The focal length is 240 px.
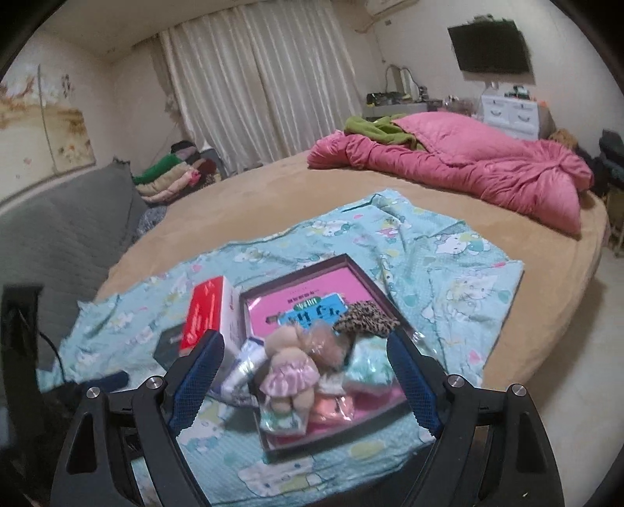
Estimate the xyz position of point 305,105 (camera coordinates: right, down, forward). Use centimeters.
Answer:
(-2.7, -199.4, 250.5)

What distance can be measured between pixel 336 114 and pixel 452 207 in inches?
110.23

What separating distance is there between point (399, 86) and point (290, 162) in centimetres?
267.5

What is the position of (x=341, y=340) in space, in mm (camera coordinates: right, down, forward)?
(41, 91, 289)

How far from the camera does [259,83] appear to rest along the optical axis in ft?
7.178

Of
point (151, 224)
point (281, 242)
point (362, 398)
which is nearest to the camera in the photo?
point (362, 398)

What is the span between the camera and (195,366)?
0.083 metres

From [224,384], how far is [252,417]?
0.075 meters

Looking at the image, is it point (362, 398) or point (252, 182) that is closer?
point (362, 398)

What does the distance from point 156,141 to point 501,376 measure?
126.75 inches

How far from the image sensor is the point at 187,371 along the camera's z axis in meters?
0.079

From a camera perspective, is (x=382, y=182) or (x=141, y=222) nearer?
(x=382, y=182)

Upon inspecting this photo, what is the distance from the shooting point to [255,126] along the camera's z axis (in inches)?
96.87

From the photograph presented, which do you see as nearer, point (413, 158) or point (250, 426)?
point (250, 426)

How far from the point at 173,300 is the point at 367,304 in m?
0.490

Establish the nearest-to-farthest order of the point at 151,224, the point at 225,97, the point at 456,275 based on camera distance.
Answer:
the point at 456,275, the point at 151,224, the point at 225,97

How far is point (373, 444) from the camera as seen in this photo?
8.08 inches

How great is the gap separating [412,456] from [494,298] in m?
0.260

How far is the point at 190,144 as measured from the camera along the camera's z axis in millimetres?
2282

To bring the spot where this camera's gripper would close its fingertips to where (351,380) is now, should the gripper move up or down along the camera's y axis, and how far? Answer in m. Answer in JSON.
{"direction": "down", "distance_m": 0.087}

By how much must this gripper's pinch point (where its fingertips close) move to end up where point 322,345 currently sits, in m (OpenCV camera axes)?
(0.016, 0.052, 0.132)

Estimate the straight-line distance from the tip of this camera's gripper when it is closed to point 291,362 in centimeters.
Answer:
13.4

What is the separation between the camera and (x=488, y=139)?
23.78 inches

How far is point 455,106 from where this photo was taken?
168.2 cm

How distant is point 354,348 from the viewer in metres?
0.280

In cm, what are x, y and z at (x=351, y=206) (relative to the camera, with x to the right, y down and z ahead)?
(13.3, -18.1, 70.4)

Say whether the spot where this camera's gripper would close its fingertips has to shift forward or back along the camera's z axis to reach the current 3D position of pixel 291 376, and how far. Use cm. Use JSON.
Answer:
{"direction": "forward", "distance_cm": 10.5}
